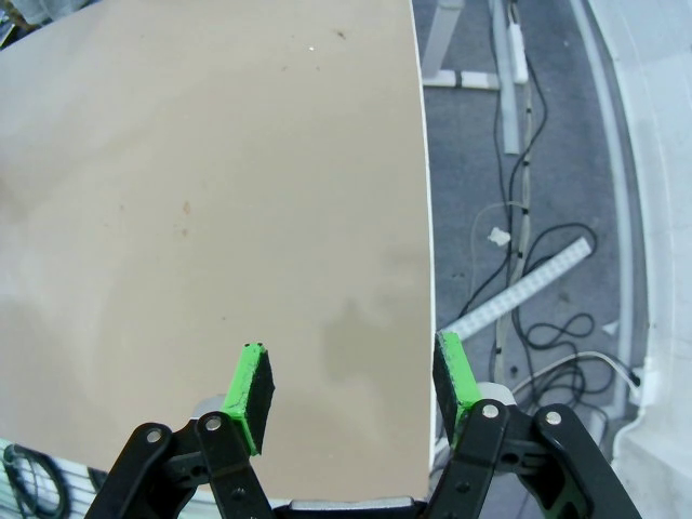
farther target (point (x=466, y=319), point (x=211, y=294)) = Point (x=466, y=319)
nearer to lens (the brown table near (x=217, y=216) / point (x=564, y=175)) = The brown table near (x=217, y=216)
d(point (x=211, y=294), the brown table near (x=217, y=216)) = 3 inches
